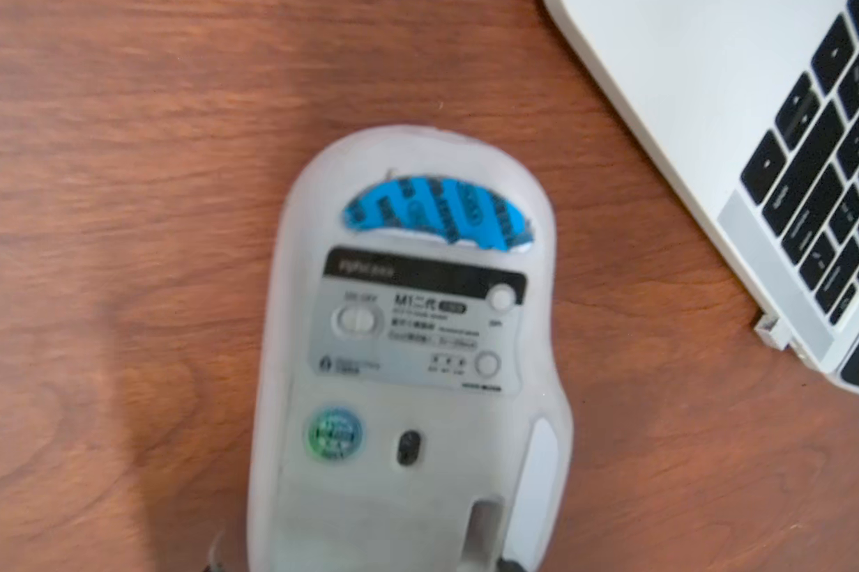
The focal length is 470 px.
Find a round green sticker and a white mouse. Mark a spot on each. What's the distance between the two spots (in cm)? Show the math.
Round green sticker: pixel (335, 435), depth ≈ 9.4 cm
White mouse: pixel (408, 408), depth ≈ 9.5 cm
Offset across the image ≈ 1.5 cm
Depth offset = 9.5 - 9.4 = 0.1 cm
Total distance = sqrt(offset across the image^2 + depth offset^2) = sqrt(1.5^2 + 0.1^2) = 1.5 cm
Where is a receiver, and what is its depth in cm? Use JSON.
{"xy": [770, 331], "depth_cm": 18.5}
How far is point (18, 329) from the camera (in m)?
0.09
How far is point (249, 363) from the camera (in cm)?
11.0
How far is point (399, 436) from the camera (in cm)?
9.6
